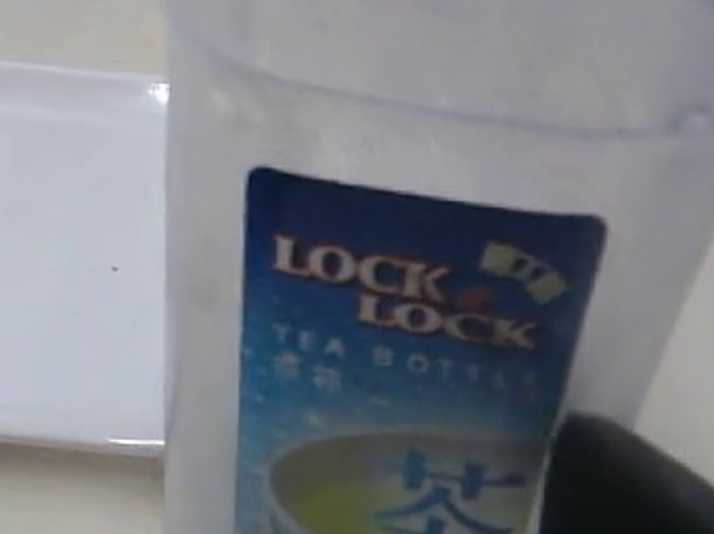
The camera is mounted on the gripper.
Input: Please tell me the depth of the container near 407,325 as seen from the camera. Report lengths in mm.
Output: 124 millimeters.
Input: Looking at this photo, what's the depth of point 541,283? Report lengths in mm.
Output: The depth is 119 millimeters.
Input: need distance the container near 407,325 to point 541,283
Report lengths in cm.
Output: Straight line: 1.6 centimeters.
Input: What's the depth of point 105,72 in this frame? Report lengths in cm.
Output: About 38.6 centimeters from the camera.
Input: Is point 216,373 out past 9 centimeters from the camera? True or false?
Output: True.
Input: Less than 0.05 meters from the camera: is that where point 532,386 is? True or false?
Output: False.
